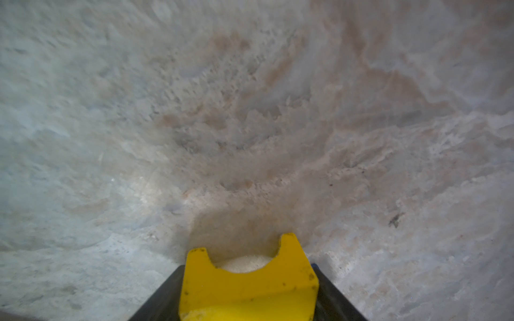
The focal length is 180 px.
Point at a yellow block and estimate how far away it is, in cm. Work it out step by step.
Location: (272, 293)
Endpoints: (184, 277), (316, 277)
Span in pixels = 316 − 184 = 132 px
Actual span ≈ 5.8 cm
Distance = focal length × actual span ÷ span in pixels = 180 × 5.8 ÷ 132 = 7.9 cm
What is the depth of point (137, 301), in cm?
10.5
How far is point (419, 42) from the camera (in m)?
0.07
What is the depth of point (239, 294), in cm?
7.3
